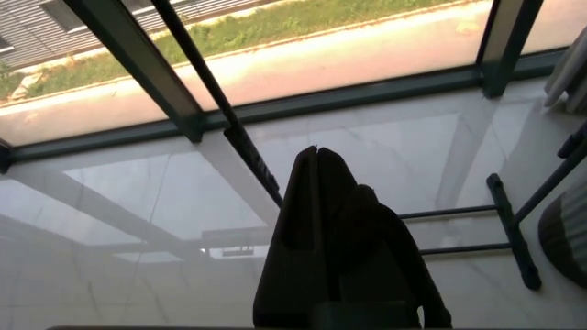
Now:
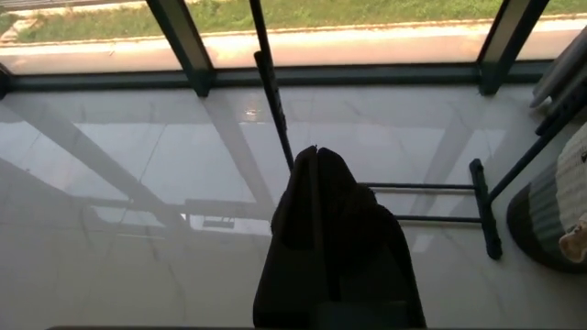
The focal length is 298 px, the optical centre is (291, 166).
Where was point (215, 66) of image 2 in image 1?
[204, 109]
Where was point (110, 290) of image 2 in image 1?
out of view
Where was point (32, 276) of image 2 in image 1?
out of view
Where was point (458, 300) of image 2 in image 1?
out of view
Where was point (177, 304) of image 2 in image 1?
out of view
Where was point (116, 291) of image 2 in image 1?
out of view
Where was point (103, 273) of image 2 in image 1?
out of view
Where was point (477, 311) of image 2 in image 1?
out of view
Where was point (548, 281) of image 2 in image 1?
out of view
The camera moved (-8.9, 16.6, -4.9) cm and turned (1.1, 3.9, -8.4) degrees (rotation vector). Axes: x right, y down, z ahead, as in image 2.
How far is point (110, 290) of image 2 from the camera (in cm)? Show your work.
In image 1: out of view, so can't triangulate
Depth ≈ 87.3 cm
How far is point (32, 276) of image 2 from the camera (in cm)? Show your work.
In image 1: out of view, so can't triangulate
Depth ≈ 91.7 cm
